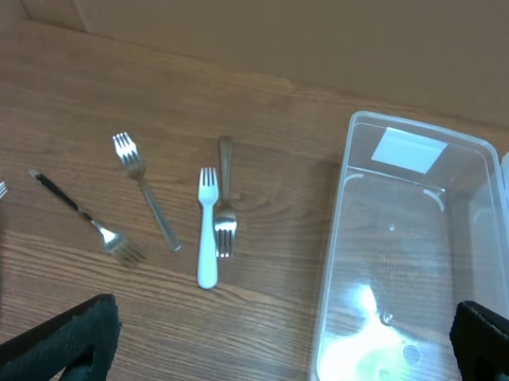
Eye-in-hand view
Which way should a virtual pan shift the view, left or right, so that the metal fork at pixel (124, 144) drifts toward the centre?
Answer:
left
If the camera pans left, will the metal fork at pixel (124, 144) drift toward the middle of the frame?
Answer:
yes
If objects in the photo were listed from top to bottom, which of the metal fork at pixel (124, 144) or the white plastic fork at pixel (207, 268) would come earlier?
Answer:
the metal fork
